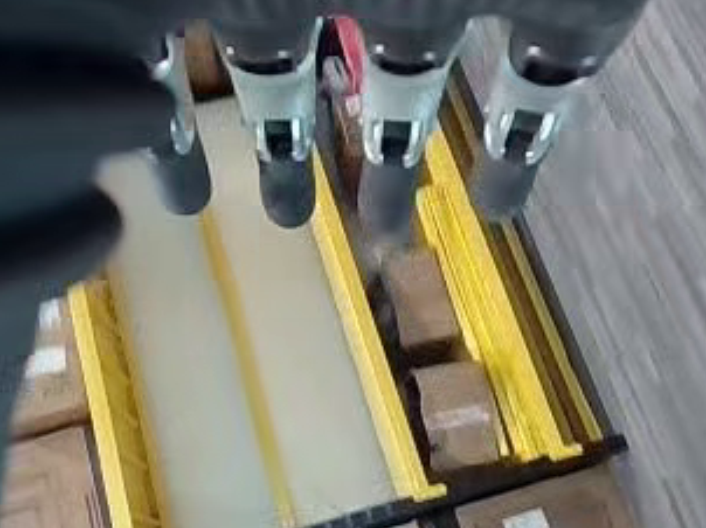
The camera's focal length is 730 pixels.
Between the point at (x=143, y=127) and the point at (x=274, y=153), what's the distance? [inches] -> 4.0 inches
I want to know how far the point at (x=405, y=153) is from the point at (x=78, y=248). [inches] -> 4.7 inches
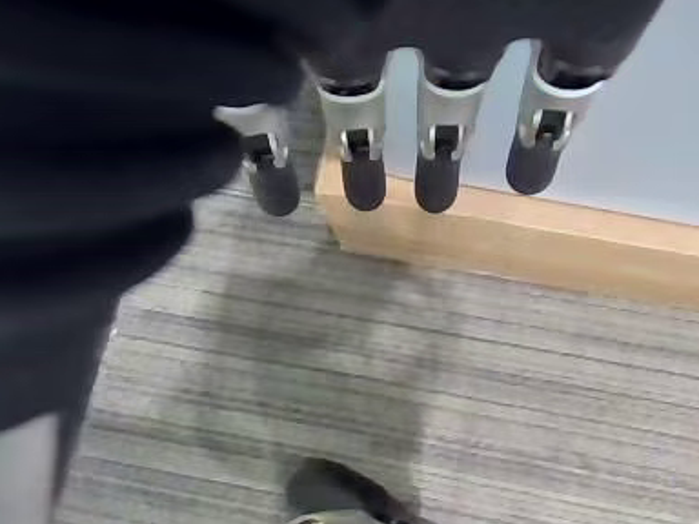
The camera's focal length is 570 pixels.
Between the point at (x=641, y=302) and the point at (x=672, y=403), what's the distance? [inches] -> 4.4 inches
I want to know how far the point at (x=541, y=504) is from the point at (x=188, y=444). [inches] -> 15.1 inches
